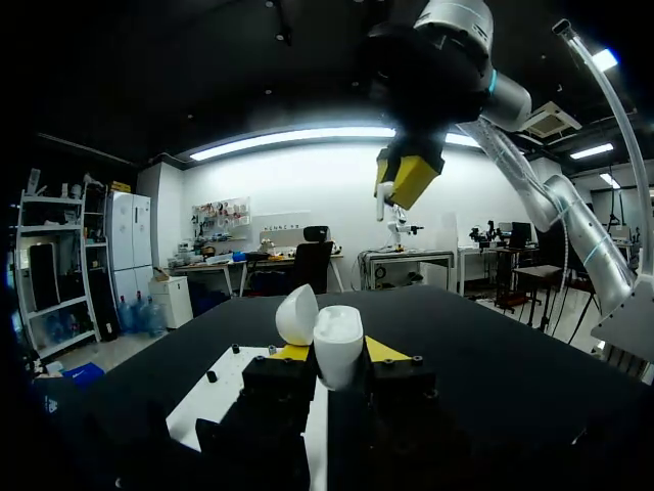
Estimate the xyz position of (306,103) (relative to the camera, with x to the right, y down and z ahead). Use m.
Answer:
(-0.528, -2.254, 2.549)

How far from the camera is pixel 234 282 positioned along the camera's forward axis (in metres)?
2.865

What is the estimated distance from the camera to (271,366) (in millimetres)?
77

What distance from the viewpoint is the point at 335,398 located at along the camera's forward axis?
193mm

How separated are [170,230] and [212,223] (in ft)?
2.684

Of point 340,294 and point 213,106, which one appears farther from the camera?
point 213,106

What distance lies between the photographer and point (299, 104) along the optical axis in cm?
255.0

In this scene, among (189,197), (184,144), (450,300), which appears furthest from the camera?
(189,197)

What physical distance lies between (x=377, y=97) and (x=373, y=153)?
0.918m

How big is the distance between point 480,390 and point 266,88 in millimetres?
3529

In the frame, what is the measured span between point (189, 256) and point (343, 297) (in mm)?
3064

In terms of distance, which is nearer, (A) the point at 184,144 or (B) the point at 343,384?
(B) the point at 343,384

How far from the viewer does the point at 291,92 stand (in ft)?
7.802

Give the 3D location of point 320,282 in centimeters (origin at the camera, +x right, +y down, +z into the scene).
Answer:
(-21.9, 25.4, 216.3)

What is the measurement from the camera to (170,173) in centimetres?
266.8

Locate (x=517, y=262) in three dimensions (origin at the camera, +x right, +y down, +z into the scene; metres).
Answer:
(2.716, 0.074, 2.527)

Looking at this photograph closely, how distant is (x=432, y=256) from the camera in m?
2.246

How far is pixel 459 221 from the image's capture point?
3.040m

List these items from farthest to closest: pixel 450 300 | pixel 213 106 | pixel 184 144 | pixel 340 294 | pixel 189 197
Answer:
pixel 189 197, pixel 184 144, pixel 213 106, pixel 340 294, pixel 450 300

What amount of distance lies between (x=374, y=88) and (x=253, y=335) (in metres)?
3.077

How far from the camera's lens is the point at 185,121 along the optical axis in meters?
2.326

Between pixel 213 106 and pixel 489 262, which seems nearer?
pixel 213 106

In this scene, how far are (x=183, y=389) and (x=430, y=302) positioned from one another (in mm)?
530
